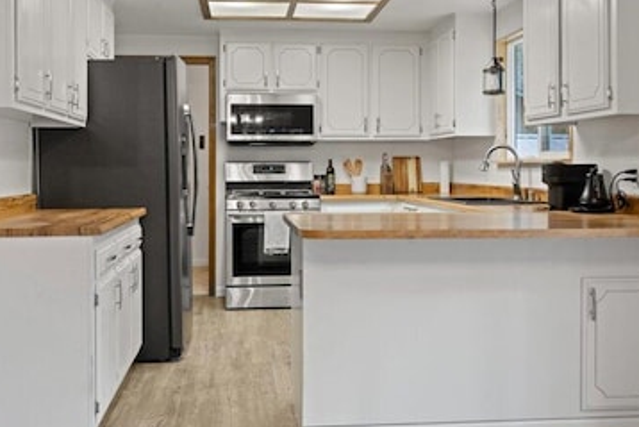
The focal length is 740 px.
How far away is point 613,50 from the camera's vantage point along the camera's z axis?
3.09 metres

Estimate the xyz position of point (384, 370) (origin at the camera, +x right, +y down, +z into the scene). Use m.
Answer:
(0.25, 0.61, 2.94)

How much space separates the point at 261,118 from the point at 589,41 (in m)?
3.07

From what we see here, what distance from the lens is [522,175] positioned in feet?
16.2

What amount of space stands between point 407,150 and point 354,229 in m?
3.73

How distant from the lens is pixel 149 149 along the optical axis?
13.1 feet

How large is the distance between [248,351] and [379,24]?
107 inches

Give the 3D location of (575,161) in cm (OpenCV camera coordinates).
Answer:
(144, -29, 415)

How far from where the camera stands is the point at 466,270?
295cm

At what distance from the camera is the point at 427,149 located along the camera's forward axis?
20.9 ft

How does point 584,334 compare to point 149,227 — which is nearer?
point 584,334

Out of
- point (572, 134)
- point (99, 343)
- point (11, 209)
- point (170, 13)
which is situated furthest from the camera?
point (170, 13)

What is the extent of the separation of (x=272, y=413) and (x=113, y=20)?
9.86 ft

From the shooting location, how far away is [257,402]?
348cm

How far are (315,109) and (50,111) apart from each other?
2.89 m

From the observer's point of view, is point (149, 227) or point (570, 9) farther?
point (149, 227)

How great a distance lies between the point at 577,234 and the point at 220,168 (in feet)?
12.6

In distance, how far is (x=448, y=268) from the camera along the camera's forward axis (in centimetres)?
294

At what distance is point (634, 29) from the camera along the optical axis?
10.1ft

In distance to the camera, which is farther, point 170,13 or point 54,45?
point 170,13

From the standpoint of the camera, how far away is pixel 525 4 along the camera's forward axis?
391 centimetres

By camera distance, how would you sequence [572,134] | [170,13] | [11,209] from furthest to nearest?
[170,13], [572,134], [11,209]

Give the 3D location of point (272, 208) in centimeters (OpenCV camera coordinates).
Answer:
(-37, -5, 575)
